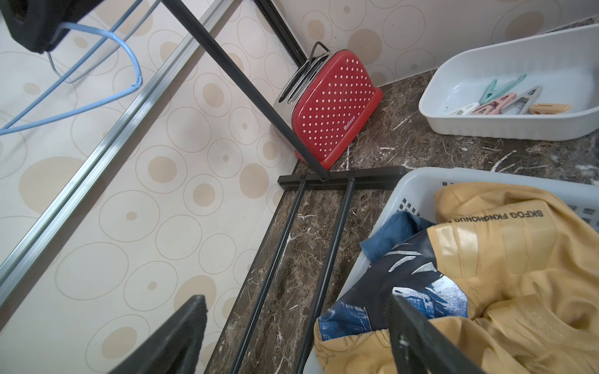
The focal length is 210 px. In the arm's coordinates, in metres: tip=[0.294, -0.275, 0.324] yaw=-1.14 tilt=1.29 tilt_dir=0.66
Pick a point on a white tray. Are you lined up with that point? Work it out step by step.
White tray: at (486, 129)
Going straight down, the gripper lands at: (445, 359)
Offset right in the picture ≈ 0.192 m
Offset up in the picture ≈ 0.281 m
Picture right, in the arm's axes = (cos(yaw), sin(yaw)) = (cos(-1.14), sin(-1.14)) = (0.418, -0.909)
Picture up, in the arm's axes = (-sin(yaw), cos(yaw)) = (0.909, 0.418)
Move = offset right × picture right + offset up × picture up = 0.192 × (0.418, -0.909) + 0.281 × (0.909, 0.418) = (0.336, -0.057) m
Target = tip + move = (0.294, -0.275) + (0.336, -0.057) = (0.630, -0.332) m
Length of the move = √(0.336² + (-0.057)²) = 0.341 m
Lined up (within 0.02 m)? 0.341 ≥ 0.02, so no
